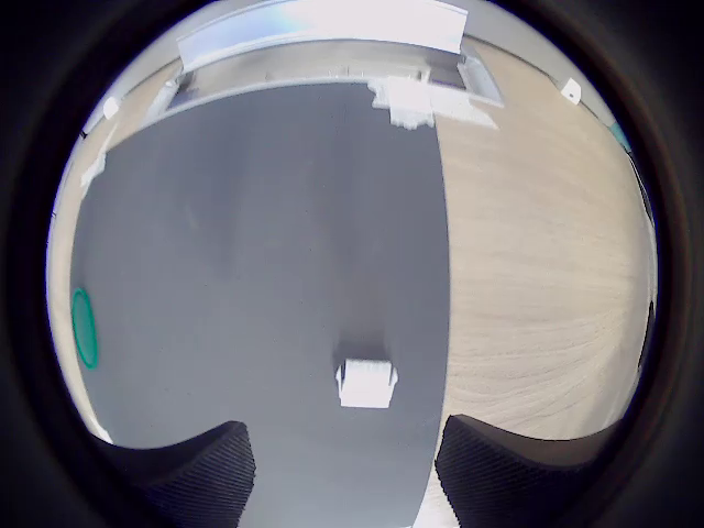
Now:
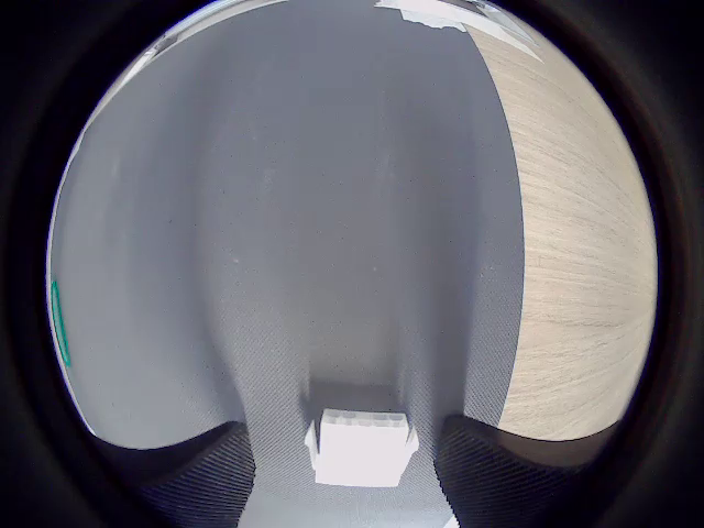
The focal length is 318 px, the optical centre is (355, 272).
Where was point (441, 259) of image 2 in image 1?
[403, 280]
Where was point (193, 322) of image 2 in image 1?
[270, 315]
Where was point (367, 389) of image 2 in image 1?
[368, 347]
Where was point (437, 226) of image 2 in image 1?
[400, 264]
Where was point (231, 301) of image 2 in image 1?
[296, 302]
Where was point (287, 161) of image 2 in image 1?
[326, 230]
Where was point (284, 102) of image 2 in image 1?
[321, 194]
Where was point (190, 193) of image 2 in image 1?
[268, 242]
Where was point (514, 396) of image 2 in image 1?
[453, 358]
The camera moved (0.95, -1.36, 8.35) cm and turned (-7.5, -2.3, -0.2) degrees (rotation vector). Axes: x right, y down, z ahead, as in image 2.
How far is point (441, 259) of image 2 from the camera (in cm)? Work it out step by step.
Match in image 1: (403, 280)
Lens distortion: small
With the camera's turn undone = (403, 280) rotated by (7.5, 2.3, 0.2) degrees = (416, 238)
Shift in x = 416 - 441 = -25 px
Pixels from centre = 416 - 355 = 61 px
Depth = (focal length · move right - pixels from centre · move ahead) / shift = (318 · 0.95 - 61 · 8.35) / (-25) = (302.1 - 509.35) / (-25) = -207.25 / (-25) = 8.3 cm
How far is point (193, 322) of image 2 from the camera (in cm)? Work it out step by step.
Match in image 1: (270, 315)
Lens distortion: too large to triangulate
Estimated depth ≈ 7.8 cm
